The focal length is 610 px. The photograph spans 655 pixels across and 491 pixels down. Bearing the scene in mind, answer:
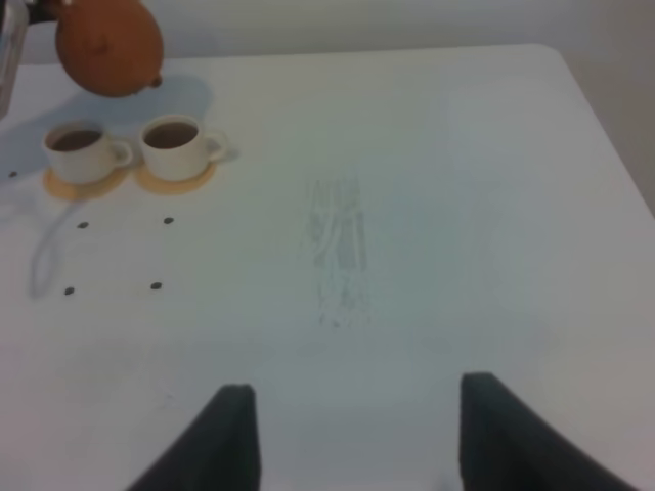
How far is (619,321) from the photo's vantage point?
0.364m

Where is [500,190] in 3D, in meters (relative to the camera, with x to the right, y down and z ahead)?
(0.129, -0.043, 0.453)

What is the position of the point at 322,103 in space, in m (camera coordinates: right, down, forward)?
(-0.002, -0.129, 0.547)

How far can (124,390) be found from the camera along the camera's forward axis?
0.343 m

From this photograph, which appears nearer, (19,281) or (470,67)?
(19,281)

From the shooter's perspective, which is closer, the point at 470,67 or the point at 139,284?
the point at 139,284

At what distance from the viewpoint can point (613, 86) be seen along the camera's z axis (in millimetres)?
712

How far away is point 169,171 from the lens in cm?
47.1

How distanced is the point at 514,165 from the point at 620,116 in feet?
1.151

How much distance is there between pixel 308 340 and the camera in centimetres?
36.2

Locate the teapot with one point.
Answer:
(107, 42)

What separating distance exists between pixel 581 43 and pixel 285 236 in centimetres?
44.4

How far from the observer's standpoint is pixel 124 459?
113 millimetres

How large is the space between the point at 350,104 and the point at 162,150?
0.578 feet

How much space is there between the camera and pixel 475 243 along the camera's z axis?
0.414 meters

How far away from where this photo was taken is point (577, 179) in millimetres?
461

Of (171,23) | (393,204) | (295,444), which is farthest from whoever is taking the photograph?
(171,23)

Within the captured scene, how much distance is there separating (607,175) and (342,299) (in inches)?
9.15
